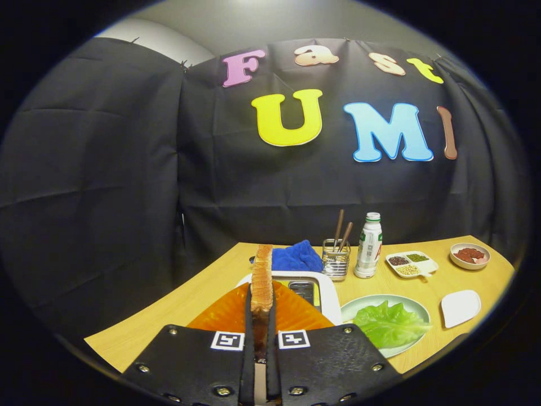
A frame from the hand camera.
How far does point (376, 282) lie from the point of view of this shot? 40.4 cm
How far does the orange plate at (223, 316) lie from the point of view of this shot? 8.4 cm
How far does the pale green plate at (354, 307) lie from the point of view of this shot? 29.5 cm
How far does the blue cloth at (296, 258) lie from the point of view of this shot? 48.2 cm
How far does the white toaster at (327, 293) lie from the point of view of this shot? 18.2 cm
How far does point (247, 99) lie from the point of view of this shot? 77.0 cm
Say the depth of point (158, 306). 31.1 cm
